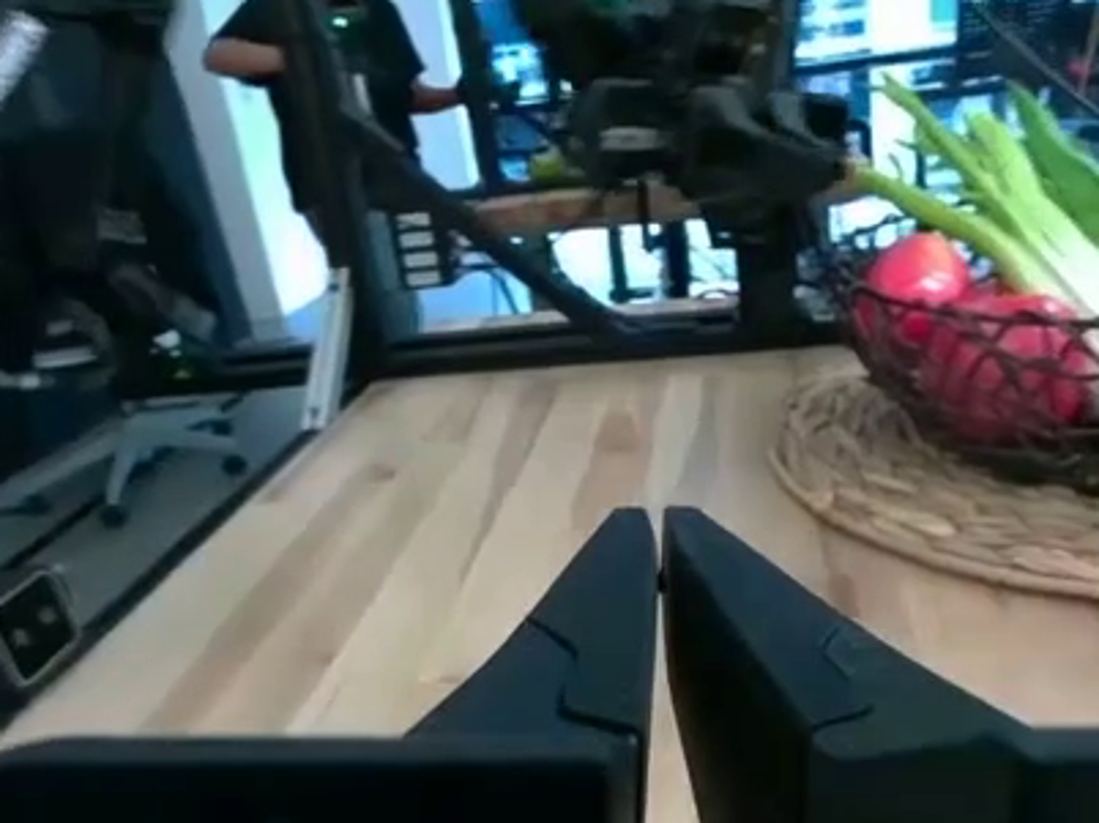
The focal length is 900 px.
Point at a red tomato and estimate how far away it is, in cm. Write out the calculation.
Location: (1004, 367)
Edge pixels: (922, 369), (1083, 369)
Apparent span = 1083 - 922 = 161 px
Actual span ≈ 7.7 cm
Distance = focal length · actual span / apparent span = 900 · 7.7 / 161 = 43.0 cm
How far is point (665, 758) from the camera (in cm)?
33.2
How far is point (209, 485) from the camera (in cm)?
60.8
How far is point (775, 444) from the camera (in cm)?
55.7
